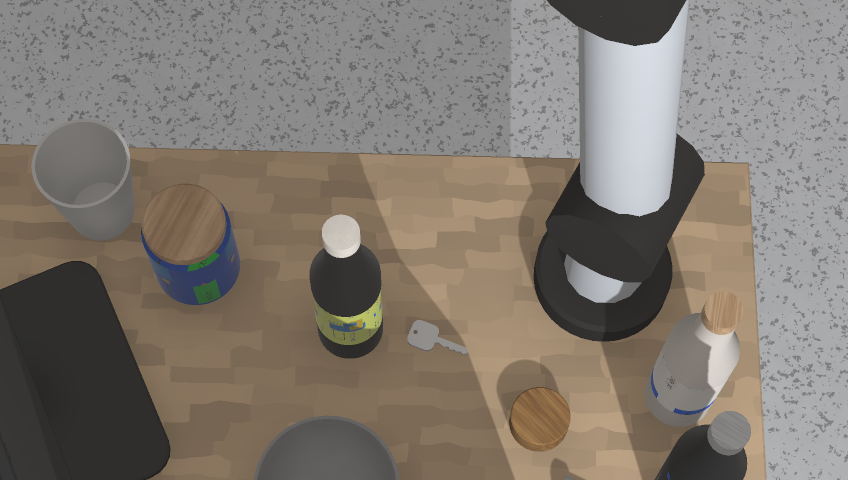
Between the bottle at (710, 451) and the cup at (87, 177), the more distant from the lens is the cup.
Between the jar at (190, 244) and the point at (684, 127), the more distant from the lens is the point at (684, 127).
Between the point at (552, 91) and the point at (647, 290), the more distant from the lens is the point at (552, 91).
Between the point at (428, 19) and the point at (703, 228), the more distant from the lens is the point at (428, 19).
